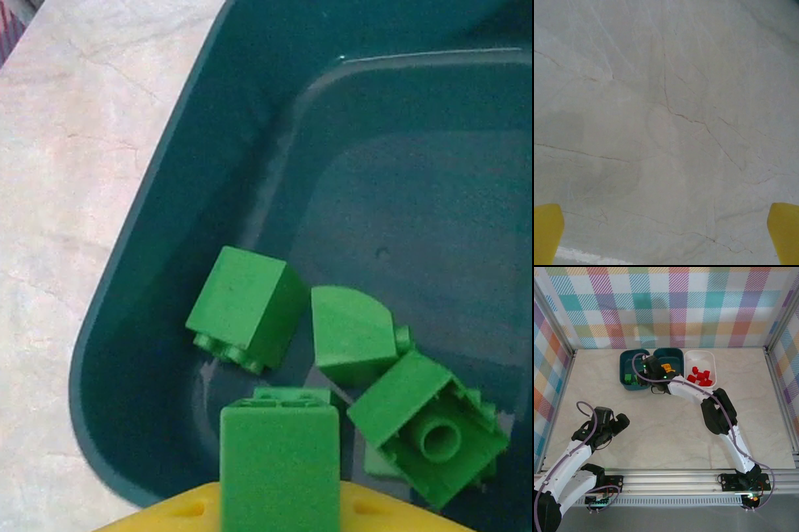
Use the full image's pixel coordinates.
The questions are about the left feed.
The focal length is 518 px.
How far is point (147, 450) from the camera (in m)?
0.193
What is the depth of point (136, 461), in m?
0.179
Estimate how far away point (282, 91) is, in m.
0.259
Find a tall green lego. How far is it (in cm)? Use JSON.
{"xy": [280, 499], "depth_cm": 6.7}
